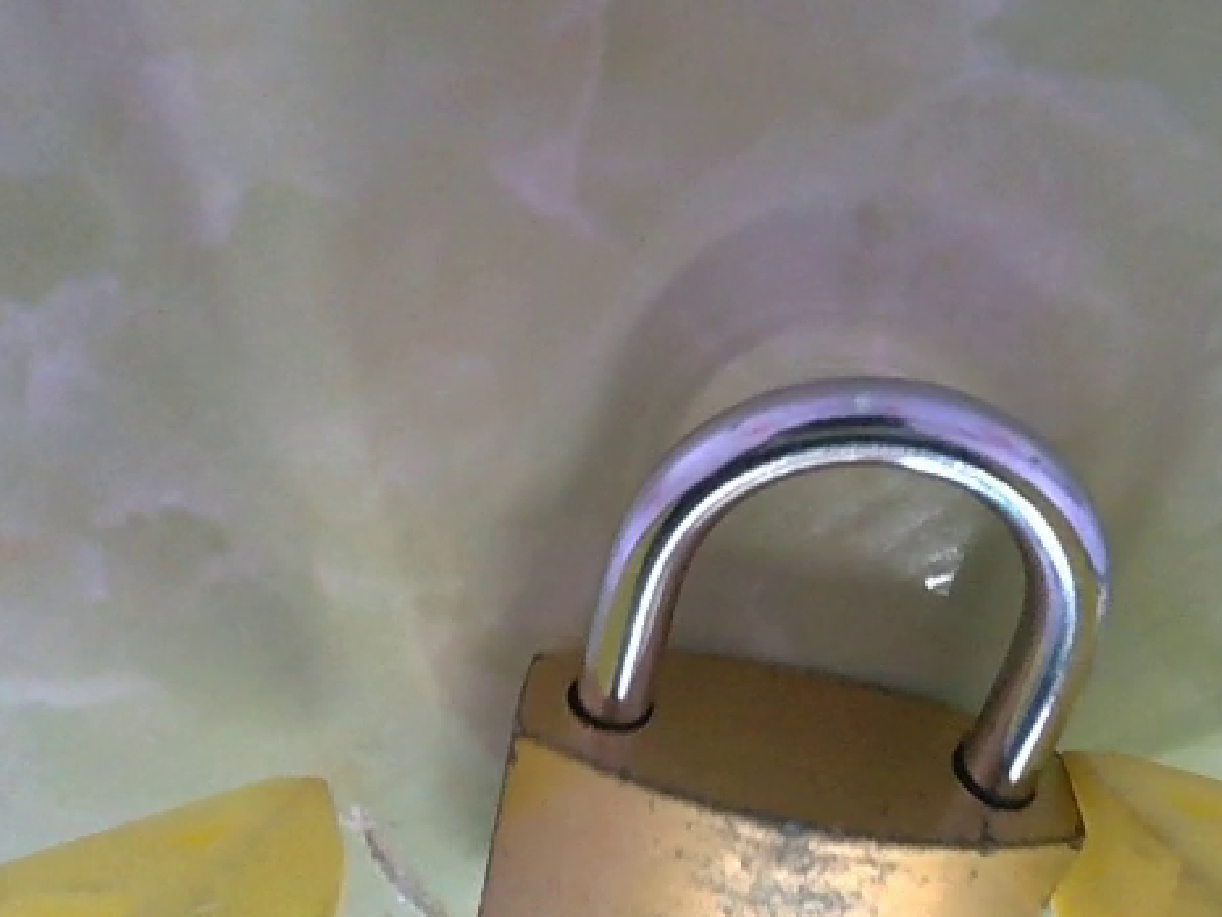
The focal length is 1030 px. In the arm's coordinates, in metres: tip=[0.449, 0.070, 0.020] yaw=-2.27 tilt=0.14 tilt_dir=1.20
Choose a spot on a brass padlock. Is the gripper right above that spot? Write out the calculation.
Brass padlock: pixel (781, 860)
Spot straight below the gripper: (688, 815)
Error right in the picture ≈ 0.009 m
Error up in the picture ≈ 0.008 m (measured parallel to the ground, though from here the point appears below the landing spot)
Picture right, in the arm's axes = (cos(yaw), sin(yaw)) = (cos(-2.27), sin(-2.27)) = (-0.644, -0.765)
Picture up, in the arm's axes = (-sin(yaw), cos(yaw)) = (0.765, -0.644)
Move = error right × picture right + error up × picture up = 0.009 × (-0.644, -0.765) + 0.008 × (0.765, -0.644) = (0.000, -0.012) m
Goal = tip + move = (0.449, 0.070) + (0.000, -0.012) = (0.449, 0.058) m
Distance to move = √(0.000² + (-0.012)²) = 0.012 m
Lined up (within 0.02 m)? 0.012 < 0.02, so yes
